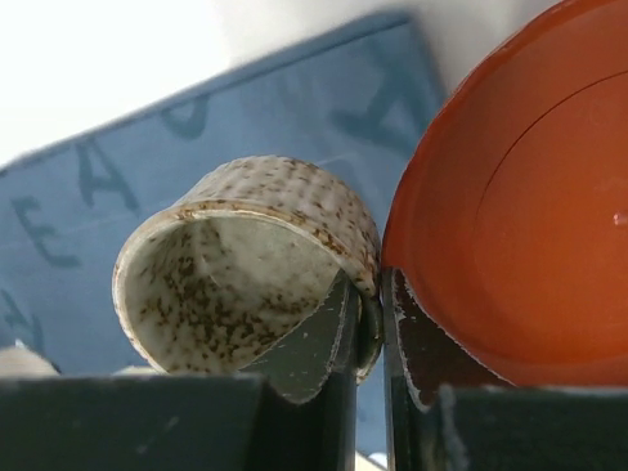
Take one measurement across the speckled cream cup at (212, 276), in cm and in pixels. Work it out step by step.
Physical size ≈ 7.4 cm
Edge pixels: (121, 324), (361, 200)
Apparent size = √((361 - 121)² + (324 - 200)²) = 270 px
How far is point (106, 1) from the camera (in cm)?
23.8
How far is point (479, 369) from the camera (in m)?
0.077
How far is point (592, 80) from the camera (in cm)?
15.8
